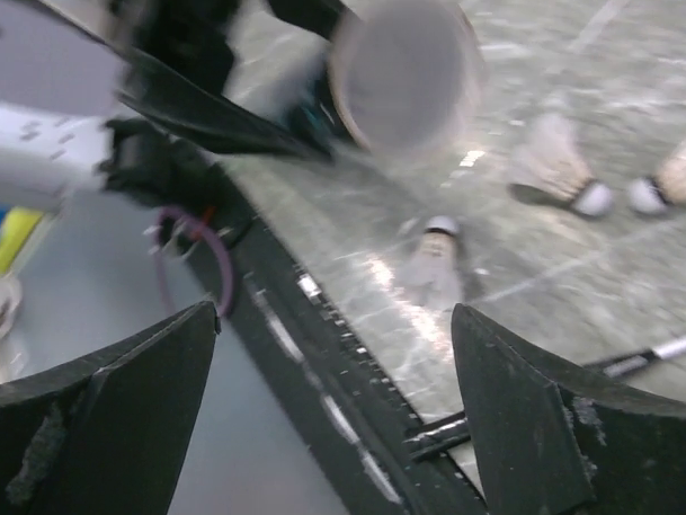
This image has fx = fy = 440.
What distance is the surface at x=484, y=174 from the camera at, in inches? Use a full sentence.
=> The depth of the surface at x=484, y=174 is 16.3 inches.
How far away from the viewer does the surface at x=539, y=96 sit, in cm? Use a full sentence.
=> The surface at x=539, y=96 lies at roughly 40.2 centimeters from the camera.
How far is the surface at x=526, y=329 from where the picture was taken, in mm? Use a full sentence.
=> The camera is separated from the surface at x=526, y=329 by 375 millimeters.
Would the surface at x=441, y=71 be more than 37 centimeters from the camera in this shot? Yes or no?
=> No.
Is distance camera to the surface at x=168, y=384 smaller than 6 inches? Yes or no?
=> Yes.
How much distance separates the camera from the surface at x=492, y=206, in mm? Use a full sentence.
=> The camera is separated from the surface at x=492, y=206 by 406 millimeters.
